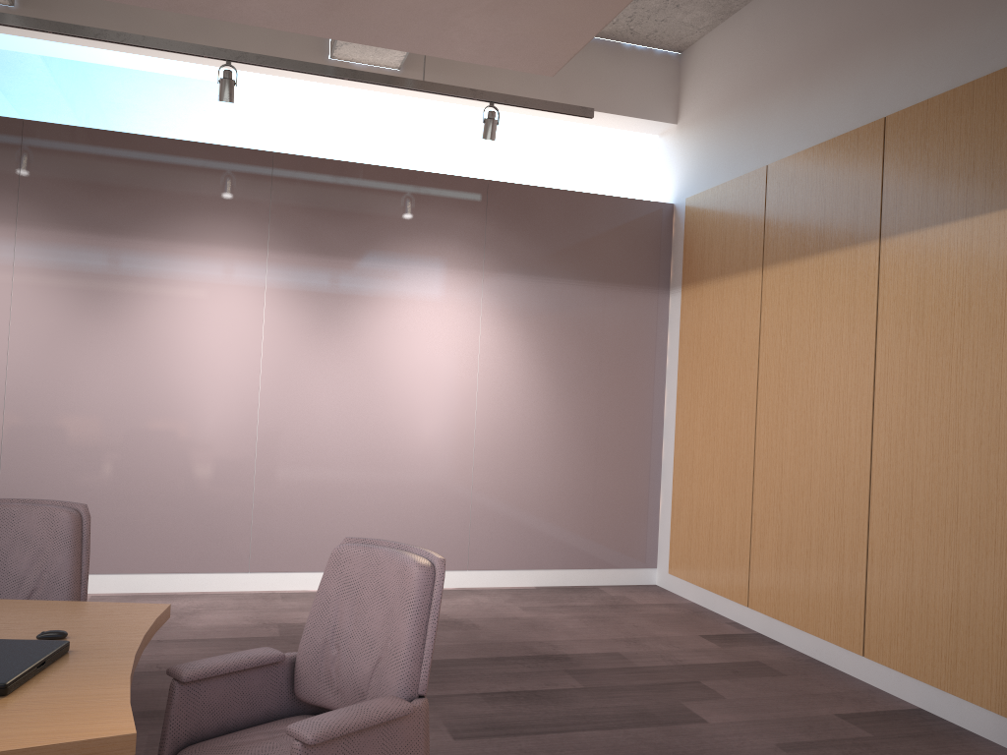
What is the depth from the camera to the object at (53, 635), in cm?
216.7
